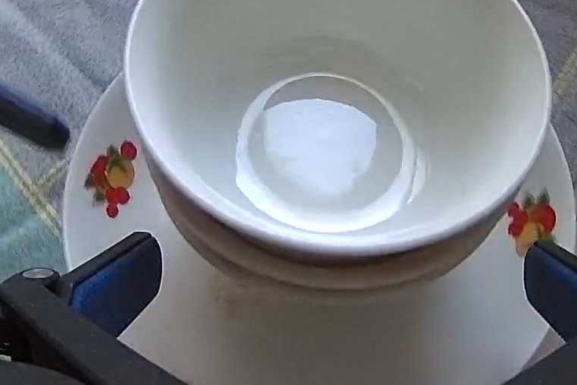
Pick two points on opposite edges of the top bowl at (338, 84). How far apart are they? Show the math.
True span ≈ 8.9 cm
Edges: (122, 66), (544, 133)
Span in pixels = √((544 − 122)² + (133 − 66)²) = 427 px
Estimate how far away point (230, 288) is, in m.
0.198
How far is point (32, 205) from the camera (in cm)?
21.7
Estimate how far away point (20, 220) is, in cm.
21.3
